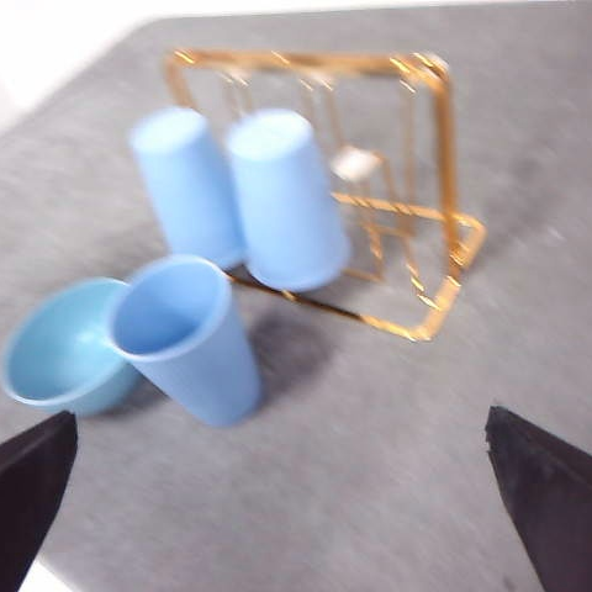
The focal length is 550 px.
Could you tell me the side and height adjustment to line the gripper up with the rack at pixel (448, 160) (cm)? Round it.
right: 11 centimeters, up: 2 centimeters
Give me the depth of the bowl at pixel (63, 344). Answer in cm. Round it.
48 centimeters
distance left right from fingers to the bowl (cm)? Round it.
left: 19 centimeters
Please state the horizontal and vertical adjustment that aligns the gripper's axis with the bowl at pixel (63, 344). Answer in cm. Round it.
left: 19 centimeters, down: 14 centimeters
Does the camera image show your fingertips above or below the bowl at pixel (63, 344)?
below
